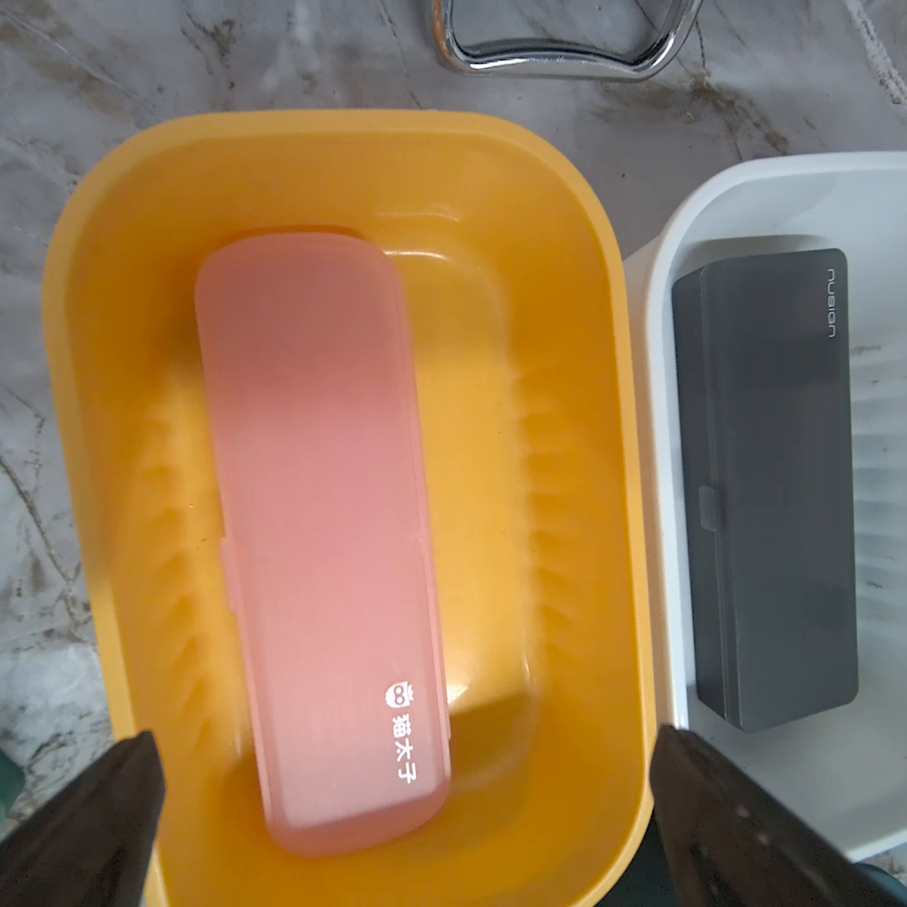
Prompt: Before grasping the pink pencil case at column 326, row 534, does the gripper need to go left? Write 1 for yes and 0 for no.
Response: 1

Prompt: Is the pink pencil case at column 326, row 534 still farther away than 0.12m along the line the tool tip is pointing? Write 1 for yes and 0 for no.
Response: 0

